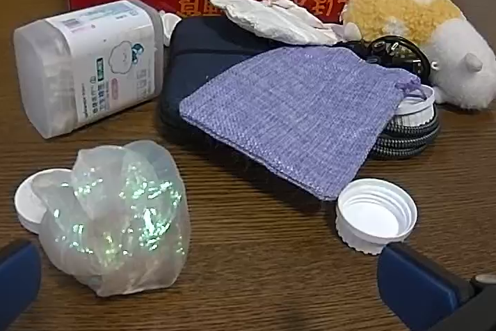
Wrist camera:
Query: Measuring how far the purple cloth pouch is from the cotton-swab jar, with the tape's end hooked on the purple cloth pouch, which way does the tape run across the photo: right or left?
Result: left
Query: Shifting my gaze from the purple cloth pouch to the plush sheep in this shot, do my eyes move right or left?
Result: right
Query: Which way should the iridescent plastic bag at (117, 220) slide to reach the nearer side edge of the photo, left or right?
Result: left
